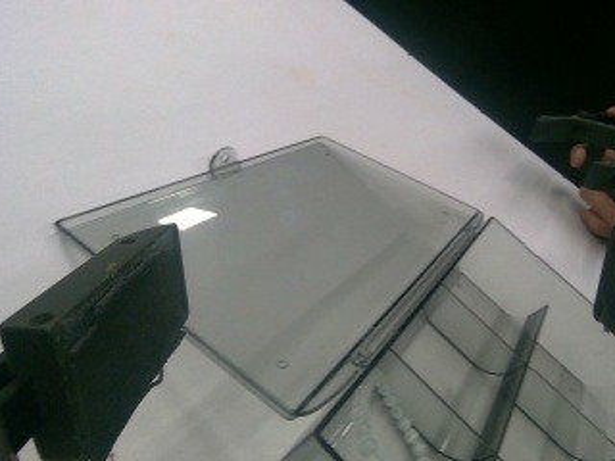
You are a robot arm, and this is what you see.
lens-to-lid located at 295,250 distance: 22cm
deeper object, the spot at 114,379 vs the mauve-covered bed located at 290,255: no mauve-covered bed in view
